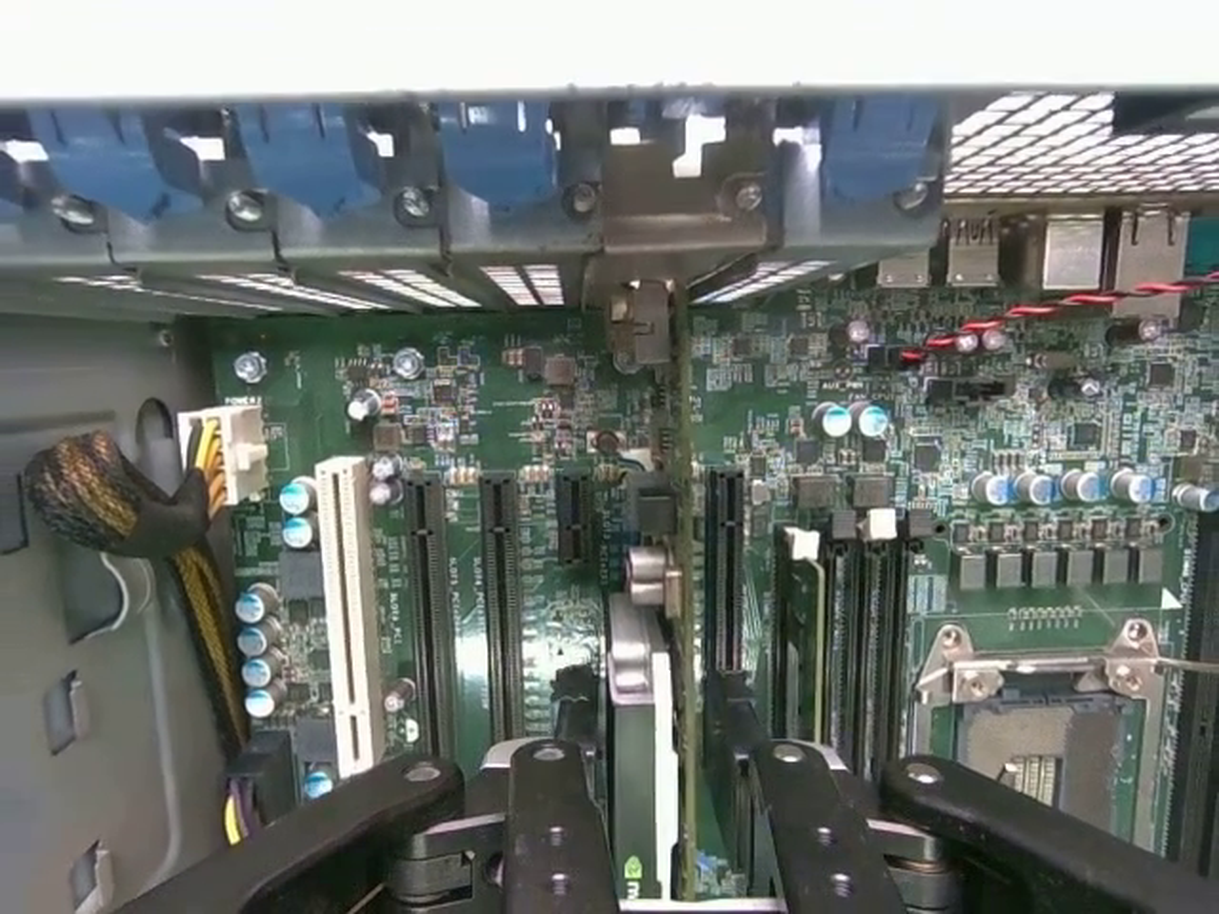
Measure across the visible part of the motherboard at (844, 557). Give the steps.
Real size ≈ 27.3 cm
Endpoints: (235, 531), (1193, 572)
Size in the image = √((1193 − 235)² + (572 − 531)²) = 959 px
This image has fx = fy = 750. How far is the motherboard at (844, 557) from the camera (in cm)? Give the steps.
Distance from the camera = focal length × real size / size in the image = 750 × 27.3 / 959 = 21.4 cm
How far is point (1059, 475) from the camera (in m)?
0.21
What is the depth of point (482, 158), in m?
0.08
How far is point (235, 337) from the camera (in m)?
0.20
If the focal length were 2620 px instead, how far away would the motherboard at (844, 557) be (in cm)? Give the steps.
Distance from the camera = focal length × real size / size in the image = 2620 × 27.3 / 959 = 74.6 cm
